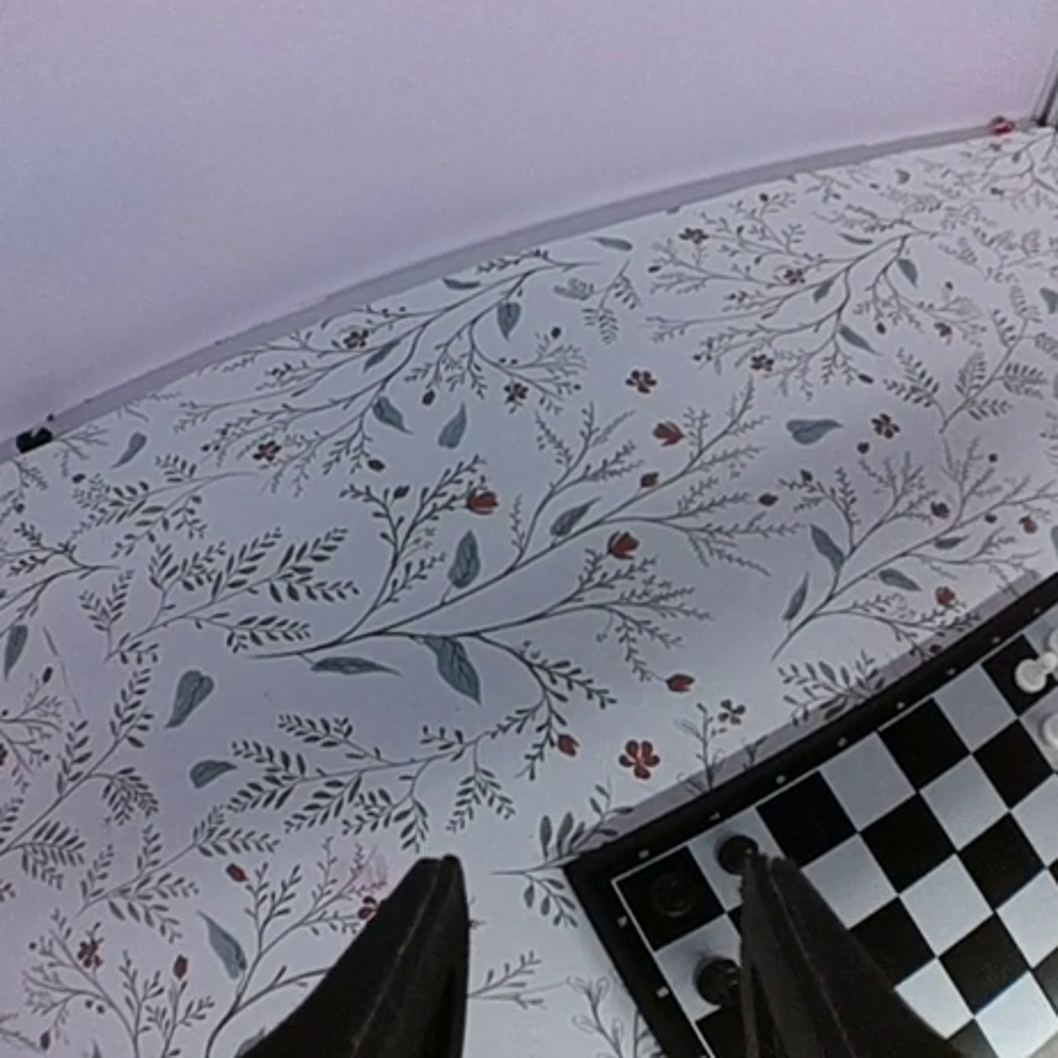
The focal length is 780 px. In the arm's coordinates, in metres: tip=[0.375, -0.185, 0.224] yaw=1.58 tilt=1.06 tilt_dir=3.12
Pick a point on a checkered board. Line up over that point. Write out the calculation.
Checkered board: pixel (926, 811)
Where the gripper would land: (582, 949)
Offset right in the picture ≈ 0.142 m
Offset up in the picture ≈ 0.047 m
Picture right, in the arm's axes = (cos(yaw), sin(yaw)) = (cos(1.58), sin(1.58)) = (-0.009, 1.000)
Picture up, in the arm's axes = (-sin(yaw), cos(yaw)) = (-1.000, -0.009)
Move = offset right · picture right + offset up · picture up = 0.142 · (-0.009, 1.000) + 0.047 · (-1.000, -0.009) = (-0.048, 0.142) m
Goal = tip + move = (0.375, -0.185) + (-0.048, 0.142) = (0.327, -0.043) m
Distance to move = √((-0.048)² + 0.142²) = 0.150 m
Lined up already (within 0.02 m)? 0.150 ≥ 0.02, so no
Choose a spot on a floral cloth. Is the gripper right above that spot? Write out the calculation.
Floral cloth: pixel (459, 571)
Where the gripper would land: (582, 949)
Offset right in the picture ≈ -0.059 m
Offset up in the picture ≈ 0.171 m
Picture right, in the arm's axes = (cos(yaw), sin(yaw)) = (cos(1.58), sin(1.58)) = (-0.009, 1.000)
Picture up, in the arm's axes = (-sin(yaw), cos(yaw)) = (-1.000, -0.009)
Move = offset right · picture right + offset up · picture up = -0.059 · (-0.009, 1.000) + 0.171 · (-1.000, -0.009) = (-0.170, -0.061) m
Goal = tip + move = (0.375, -0.185) + (-0.170, -0.061) = (0.205, -0.246) m
Distance to move = √((-0.170)² + (-0.061)²) = 0.181 m
Lined up (within 0.02 m)? 0.181 ≥ 0.02, so no
